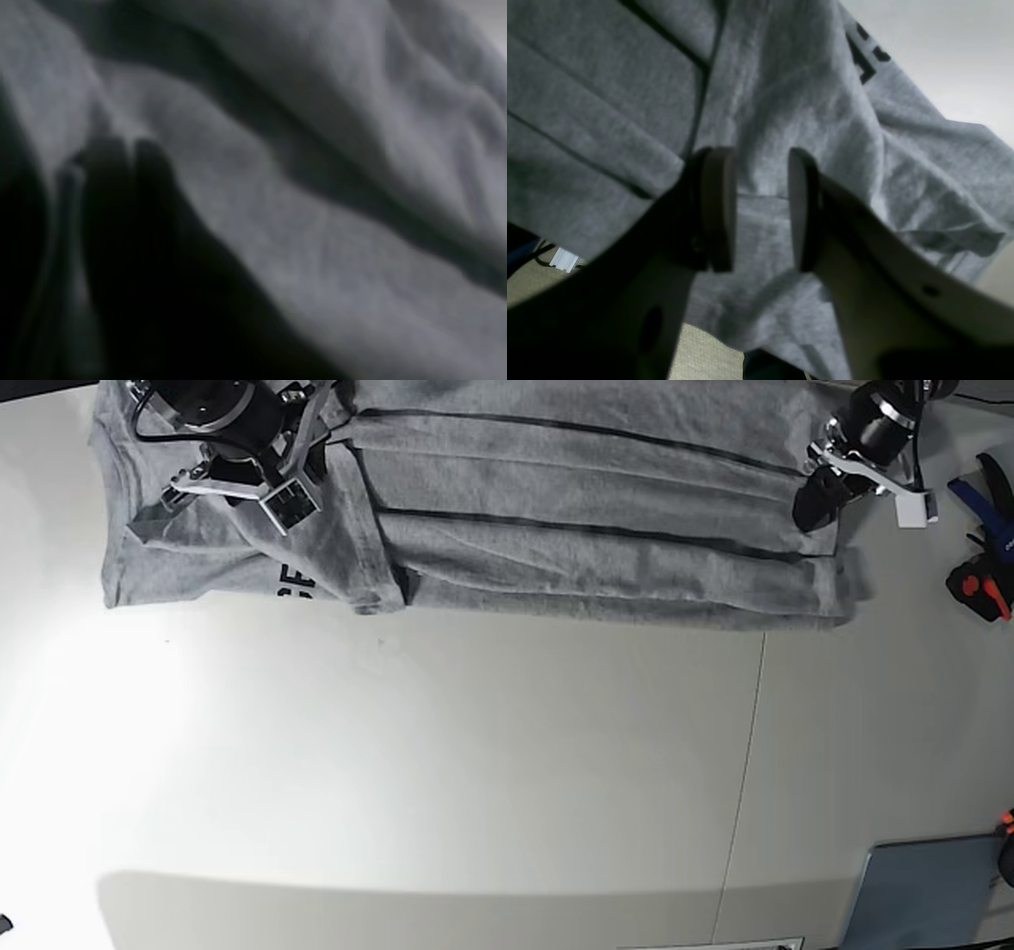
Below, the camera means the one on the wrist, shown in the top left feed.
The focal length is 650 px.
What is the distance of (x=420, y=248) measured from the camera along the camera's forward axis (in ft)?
0.702

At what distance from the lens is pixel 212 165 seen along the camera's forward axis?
14.9cm

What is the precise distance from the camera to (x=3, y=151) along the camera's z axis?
0.102 meters

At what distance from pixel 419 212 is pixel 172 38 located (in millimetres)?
102

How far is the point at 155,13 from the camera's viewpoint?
137mm

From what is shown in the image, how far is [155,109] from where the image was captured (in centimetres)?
13.7

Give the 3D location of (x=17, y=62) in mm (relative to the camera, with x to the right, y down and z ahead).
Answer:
(-41, -22, 107)

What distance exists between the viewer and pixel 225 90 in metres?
0.153

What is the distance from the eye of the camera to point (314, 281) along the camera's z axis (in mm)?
172

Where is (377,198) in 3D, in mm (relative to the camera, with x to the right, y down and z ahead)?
(33, 3, 197)

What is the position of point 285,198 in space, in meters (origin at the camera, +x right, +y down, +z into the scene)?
(0.007, 0.002, 0.167)

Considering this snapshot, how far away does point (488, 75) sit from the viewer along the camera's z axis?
0.825 ft

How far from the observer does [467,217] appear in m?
0.225
